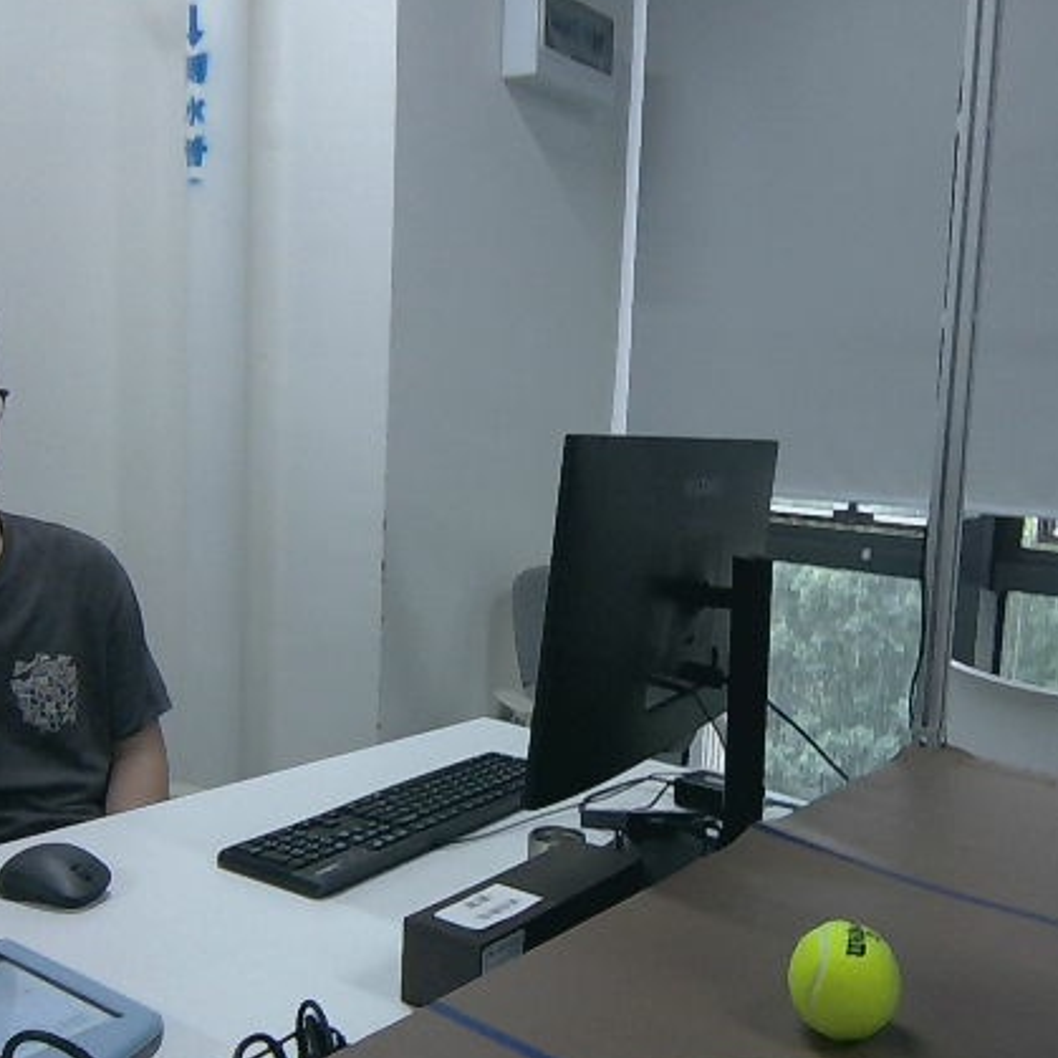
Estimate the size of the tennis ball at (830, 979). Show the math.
Actual size ~ 6.6 cm
Opposite edges: (789, 979), (900, 979)
Apparent size = 900 - 789 = 111 px
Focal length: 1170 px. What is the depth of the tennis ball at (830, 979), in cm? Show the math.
Depth = focal length * actual size / apparent size = 1170 * 6.6 / 111 = 69.6 cm
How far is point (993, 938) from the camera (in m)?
0.86
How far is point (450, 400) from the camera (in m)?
2.40
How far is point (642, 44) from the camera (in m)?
2.73
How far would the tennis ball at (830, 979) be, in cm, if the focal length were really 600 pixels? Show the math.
Depth = focal length * actual size / apparent size = 600 * 6.6 / 111 = 35.7 cm
